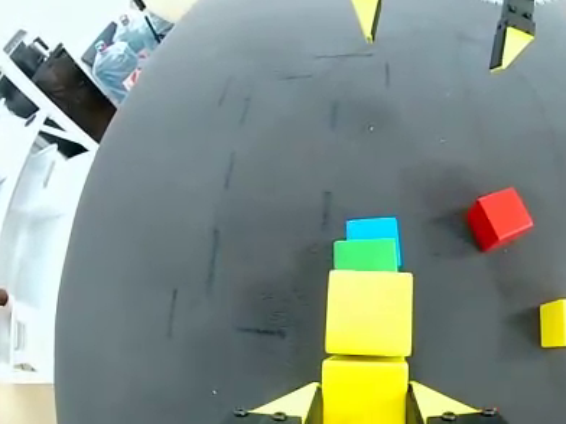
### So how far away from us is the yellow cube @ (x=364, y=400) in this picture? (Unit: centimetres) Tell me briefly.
Roughly 8.1 centimeters from the viewpoint.

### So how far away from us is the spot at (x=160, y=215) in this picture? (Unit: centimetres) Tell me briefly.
Roughly 26.0 centimeters from the viewpoint.

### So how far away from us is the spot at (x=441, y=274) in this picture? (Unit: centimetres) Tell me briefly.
Roughly 17.5 centimeters from the viewpoint.

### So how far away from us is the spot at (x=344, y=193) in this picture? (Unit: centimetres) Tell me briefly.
Roughly 21.8 centimeters from the viewpoint.

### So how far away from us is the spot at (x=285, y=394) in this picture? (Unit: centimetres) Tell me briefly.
Roughly 17.2 centimeters from the viewpoint.

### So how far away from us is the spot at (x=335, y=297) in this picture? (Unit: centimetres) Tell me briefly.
Roughly 10.3 centimeters from the viewpoint.

